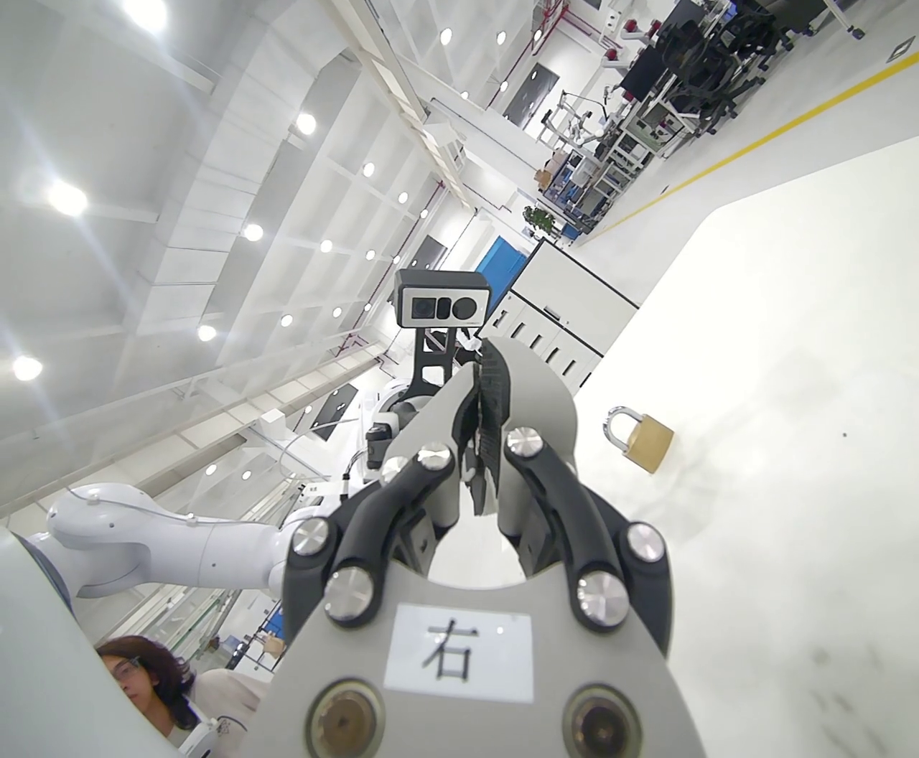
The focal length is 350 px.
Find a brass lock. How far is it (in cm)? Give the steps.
Pixel: (640, 441)
Endpoints: (623, 454), (649, 415)
Span in pixels = √((649 − 623)² + (454 − 415)²) = 47 px
Actual span ≈ 4.3 cm
Depth = focal length × actual span ÷ span in pixels = 350 × 4.3 ÷ 47 = 32.0 cm
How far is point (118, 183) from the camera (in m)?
2.430
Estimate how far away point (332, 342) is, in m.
6.152
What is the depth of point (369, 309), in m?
6.329
